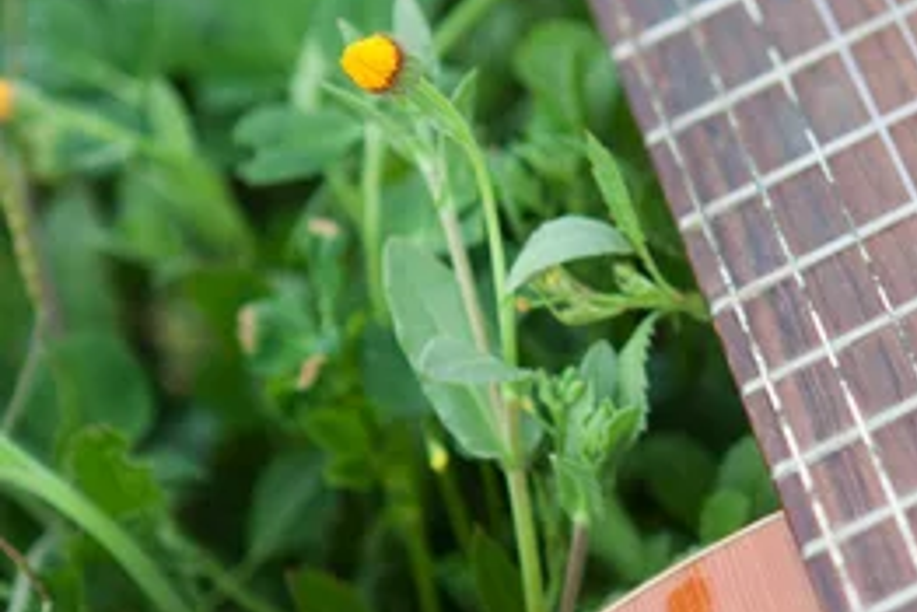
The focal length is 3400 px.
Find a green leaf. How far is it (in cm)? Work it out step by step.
Location: (428, 323)
Opposite edges: (397, 239), (491, 459)
Size in pixels = √((491 - 397)² + (459 - 239)²) = 239 px
Physical size ≈ 3.5 cm
Distance from the camera = focal length × physical size / size in pixels = 3400 × 3.5 / 239 = 49.8 cm
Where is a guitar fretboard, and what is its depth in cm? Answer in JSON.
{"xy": [894, 208], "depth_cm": 49.6}
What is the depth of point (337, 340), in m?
0.536
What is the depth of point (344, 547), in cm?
56.5
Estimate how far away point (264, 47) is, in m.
0.594
